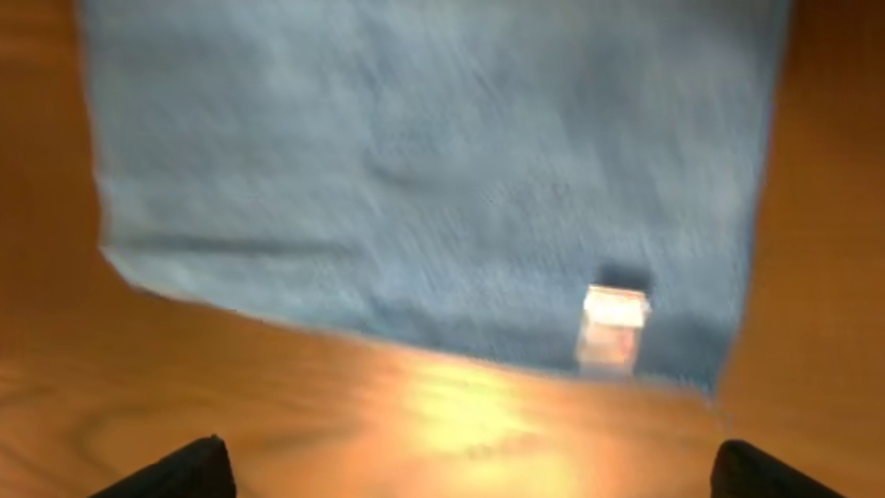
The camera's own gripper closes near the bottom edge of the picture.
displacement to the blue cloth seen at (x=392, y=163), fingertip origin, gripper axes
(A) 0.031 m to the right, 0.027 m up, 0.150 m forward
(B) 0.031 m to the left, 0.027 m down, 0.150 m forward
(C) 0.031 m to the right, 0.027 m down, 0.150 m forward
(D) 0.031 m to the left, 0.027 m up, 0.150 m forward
D
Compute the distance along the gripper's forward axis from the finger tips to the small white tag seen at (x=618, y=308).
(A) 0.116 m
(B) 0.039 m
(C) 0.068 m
A
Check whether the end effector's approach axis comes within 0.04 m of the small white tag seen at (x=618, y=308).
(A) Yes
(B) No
B
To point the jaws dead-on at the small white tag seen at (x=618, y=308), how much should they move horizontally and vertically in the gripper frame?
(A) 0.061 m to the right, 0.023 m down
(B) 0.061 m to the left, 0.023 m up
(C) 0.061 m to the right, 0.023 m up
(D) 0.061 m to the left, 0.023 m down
A
